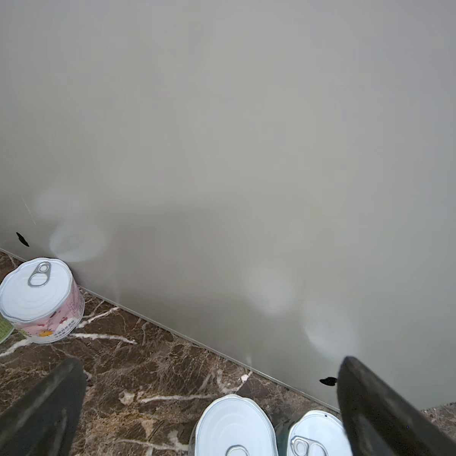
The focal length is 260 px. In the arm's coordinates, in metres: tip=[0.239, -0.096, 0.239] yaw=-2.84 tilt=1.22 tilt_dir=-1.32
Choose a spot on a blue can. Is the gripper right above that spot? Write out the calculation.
Blue can: pixel (236, 426)
Going straight down, the gripper lands at: (175, 446)
Error right in the image ~ 0.053 m
Error up in the image ~ 0.008 m
Image right, in the arm's axes = (cos(yaw), sin(yaw)) = (cos(-2.84), sin(-2.84)) = (-0.955, -0.297)
Image up, in the arm's axes = (-sin(yaw), cos(yaw)) = (0.297, -0.955)
Move = error right * image right + error up * image up = 0.053 * (-0.955, -0.297) + 0.008 * (0.297, -0.955) = (-0.048, -0.023) m
Target = tip + move = (0.239, -0.096) + (-0.048, -0.023) = (0.191, -0.119) m
Distance to move = sqrt((-0.048)**2 + (-0.023)**2) = 0.053 m
Lined up (within 0.02 m)? 0.053 >= 0.02, so no
